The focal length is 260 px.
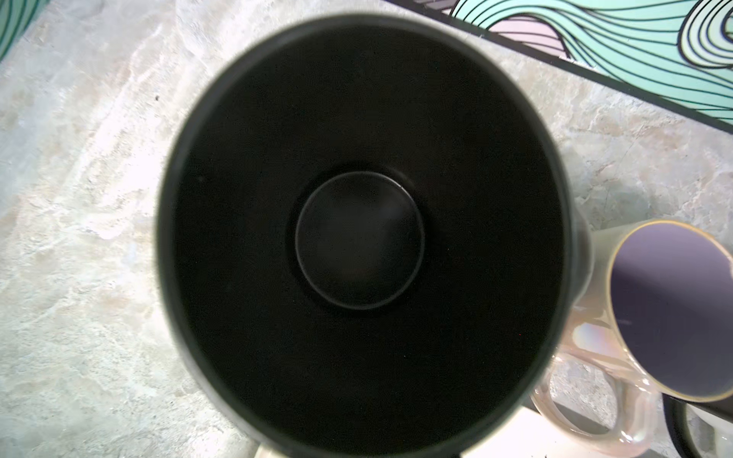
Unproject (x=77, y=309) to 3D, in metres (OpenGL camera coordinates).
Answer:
(-0.244, -0.064, -0.212)

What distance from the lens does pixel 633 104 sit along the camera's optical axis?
31.3 cm

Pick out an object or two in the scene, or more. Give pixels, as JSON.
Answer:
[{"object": "matte dark mug", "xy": [362, 238]}]

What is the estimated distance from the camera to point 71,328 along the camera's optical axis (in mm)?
209

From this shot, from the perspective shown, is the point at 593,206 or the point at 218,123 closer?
the point at 218,123

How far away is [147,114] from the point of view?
0.823 feet

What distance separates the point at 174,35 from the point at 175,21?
0.016m

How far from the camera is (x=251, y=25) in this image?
282 millimetres

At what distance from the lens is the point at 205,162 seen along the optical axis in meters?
0.062

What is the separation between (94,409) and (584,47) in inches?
23.26

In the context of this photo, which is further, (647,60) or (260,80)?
(647,60)

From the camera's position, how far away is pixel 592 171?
11.27 inches

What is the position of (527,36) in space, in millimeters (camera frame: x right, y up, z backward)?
(192, 221, -322)

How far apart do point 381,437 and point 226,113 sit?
0.265ft

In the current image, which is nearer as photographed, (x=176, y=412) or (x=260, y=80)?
(x=260, y=80)

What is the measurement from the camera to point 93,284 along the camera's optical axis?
217mm

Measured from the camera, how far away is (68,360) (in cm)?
20.4

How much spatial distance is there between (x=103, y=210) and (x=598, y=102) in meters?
0.529
